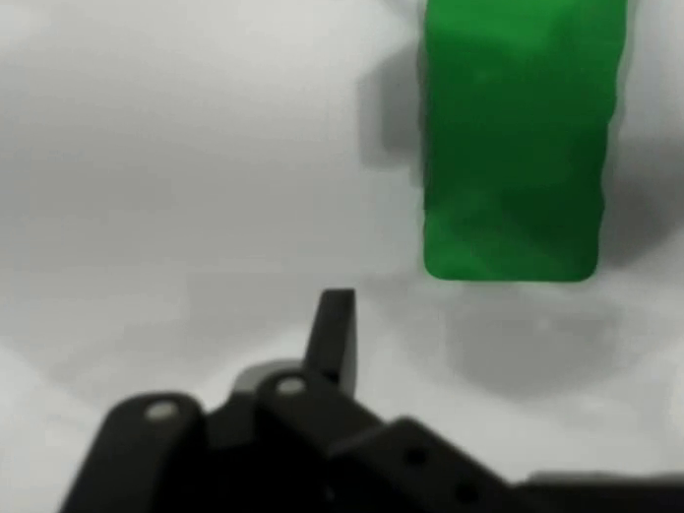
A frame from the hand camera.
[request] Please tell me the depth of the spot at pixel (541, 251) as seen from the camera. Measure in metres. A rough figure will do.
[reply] 0.22 m
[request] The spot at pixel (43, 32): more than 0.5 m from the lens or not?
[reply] nope
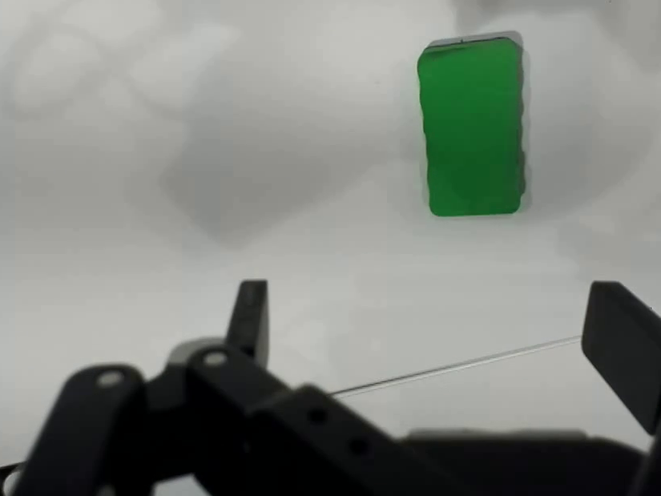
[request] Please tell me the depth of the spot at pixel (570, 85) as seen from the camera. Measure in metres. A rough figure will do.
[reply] 0.34 m
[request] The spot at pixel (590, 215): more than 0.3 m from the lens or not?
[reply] yep
